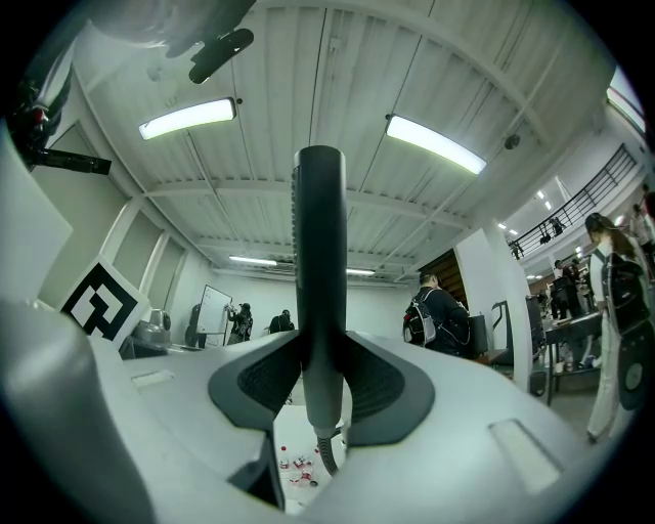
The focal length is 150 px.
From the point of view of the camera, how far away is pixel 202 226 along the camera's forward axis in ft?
9.502

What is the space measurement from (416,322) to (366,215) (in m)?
1.817

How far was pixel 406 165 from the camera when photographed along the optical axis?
160.8cm

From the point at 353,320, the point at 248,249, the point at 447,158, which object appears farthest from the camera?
the point at 353,320

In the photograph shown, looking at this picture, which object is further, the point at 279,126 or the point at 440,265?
the point at 440,265

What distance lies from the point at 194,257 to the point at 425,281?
16.918 feet

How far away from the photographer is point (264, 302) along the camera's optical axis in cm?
432.1

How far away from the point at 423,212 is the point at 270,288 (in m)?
4.315

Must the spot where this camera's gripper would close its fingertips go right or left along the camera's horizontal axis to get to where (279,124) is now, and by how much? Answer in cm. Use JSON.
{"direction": "left", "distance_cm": 47.0}

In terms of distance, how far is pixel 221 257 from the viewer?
4146mm

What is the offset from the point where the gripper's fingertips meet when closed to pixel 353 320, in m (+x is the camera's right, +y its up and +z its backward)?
(0.821, -1.854, -4.300)

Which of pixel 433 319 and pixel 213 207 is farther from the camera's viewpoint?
pixel 213 207

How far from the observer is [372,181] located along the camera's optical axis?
190.0cm

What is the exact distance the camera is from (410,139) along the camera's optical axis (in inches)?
41.85

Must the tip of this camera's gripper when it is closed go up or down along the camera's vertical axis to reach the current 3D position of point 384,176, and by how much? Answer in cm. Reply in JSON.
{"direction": "up", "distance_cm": 110.1}

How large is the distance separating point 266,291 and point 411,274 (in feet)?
14.438

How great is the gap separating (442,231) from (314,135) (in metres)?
2.870

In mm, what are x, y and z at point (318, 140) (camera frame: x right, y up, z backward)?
(-82, 1259, -1437)

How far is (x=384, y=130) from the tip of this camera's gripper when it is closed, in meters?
1.901

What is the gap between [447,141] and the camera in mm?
991

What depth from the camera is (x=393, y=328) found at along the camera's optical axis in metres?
4.420

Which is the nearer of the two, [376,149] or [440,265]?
[376,149]

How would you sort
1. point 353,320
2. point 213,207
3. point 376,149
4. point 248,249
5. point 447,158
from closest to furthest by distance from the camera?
1. point 447,158
2. point 376,149
3. point 213,207
4. point 248,249
5. point 353,320

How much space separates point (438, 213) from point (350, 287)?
10.885 ft

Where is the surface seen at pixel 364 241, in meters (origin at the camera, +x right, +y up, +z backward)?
(0.813, 0.346, -3.206)

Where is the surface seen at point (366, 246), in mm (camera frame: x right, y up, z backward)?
(904, 251, -3384)

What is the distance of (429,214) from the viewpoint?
2.114 metres
